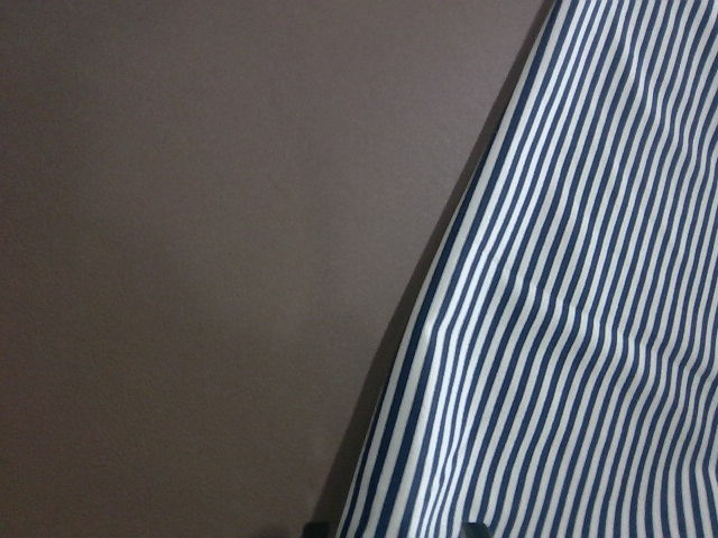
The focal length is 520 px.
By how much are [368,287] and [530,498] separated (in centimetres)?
9.2

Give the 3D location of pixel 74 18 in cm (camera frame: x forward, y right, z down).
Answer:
(15.4, -8.4, -7.5)

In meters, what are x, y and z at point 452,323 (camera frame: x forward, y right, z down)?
(0.177, 0.032, 0.017)

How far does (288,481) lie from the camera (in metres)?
0.158

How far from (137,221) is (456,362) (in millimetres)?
109

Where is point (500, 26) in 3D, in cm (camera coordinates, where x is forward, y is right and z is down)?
(20.5, 5.5, -9.7)

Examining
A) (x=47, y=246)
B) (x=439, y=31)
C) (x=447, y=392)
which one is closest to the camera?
(x=47, y=246)

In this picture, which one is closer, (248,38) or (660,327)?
(248,38)

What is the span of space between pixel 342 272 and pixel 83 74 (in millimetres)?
97

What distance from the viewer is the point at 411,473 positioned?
6.26 inches

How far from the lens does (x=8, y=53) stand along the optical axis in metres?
0.147

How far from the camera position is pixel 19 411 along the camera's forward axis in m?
0.138

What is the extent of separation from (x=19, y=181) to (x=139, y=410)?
7.2 cm

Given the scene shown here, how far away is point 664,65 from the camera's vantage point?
0.752 ft

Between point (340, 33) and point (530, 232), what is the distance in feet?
0.326

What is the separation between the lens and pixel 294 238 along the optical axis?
168 millimetres

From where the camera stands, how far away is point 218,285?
0.158m

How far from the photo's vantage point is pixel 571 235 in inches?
7.92

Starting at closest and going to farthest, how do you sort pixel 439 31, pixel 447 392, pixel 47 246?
1. pixel 47 246
2. pixel 447 392
3. pixel 439 31

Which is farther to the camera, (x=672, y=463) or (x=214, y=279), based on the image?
(x=672, y=463)

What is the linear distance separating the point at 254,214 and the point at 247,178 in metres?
0.012

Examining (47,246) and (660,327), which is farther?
(660,327)

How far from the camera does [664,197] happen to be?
0.220m
